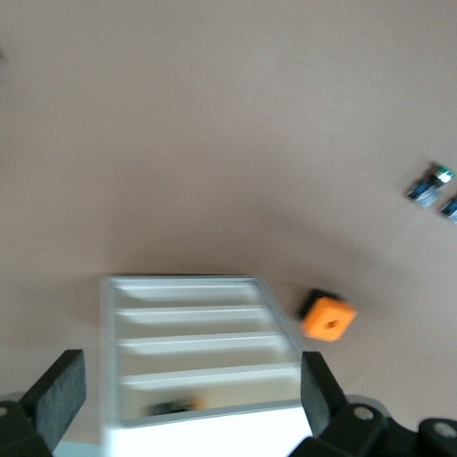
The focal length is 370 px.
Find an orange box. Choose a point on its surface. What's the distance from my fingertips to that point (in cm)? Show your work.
Where the fingertips would meet: at (193, 372), depth ~ 16.4 cm
Orange box: at (328, 318), depth ~ 74.3 cm
Ahead = object depth - fingertip depth = 74.3 - 16.4 = 57.9 cm
Right of the fingertips ~ 23.8 cm
Down from the fingertips ~ 11.1 cm
Straight-line distance = sqrt(ahead**2 + right**2 + down**2) = sqrt(57.9**2 + 23.8**2 + 11.1**2) = 63.6 cm
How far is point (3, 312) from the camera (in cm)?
64.0
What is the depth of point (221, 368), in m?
0.51
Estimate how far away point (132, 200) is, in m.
0.59
